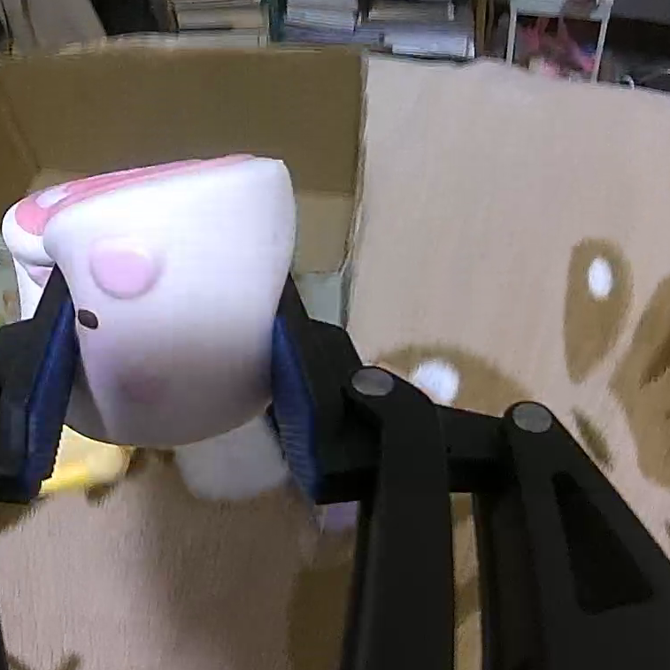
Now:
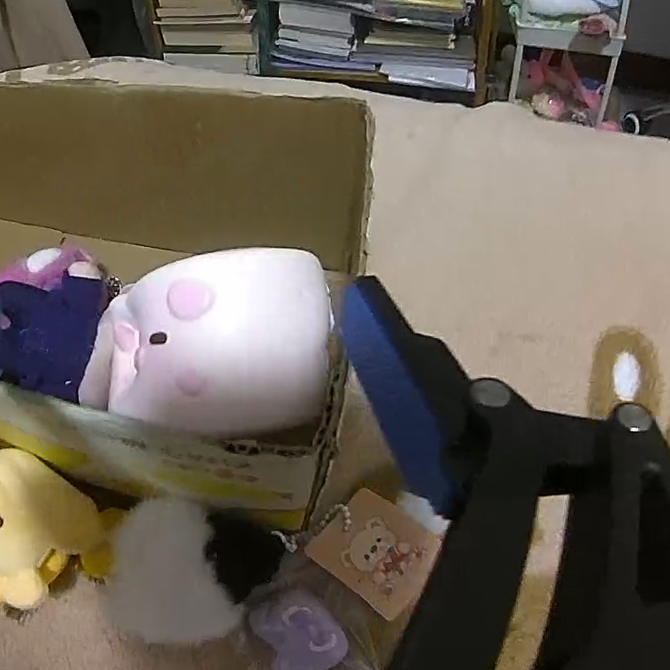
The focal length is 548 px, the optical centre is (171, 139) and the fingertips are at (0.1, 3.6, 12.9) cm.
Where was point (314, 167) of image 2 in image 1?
[322, 109]
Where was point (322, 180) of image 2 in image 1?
[329, 119]
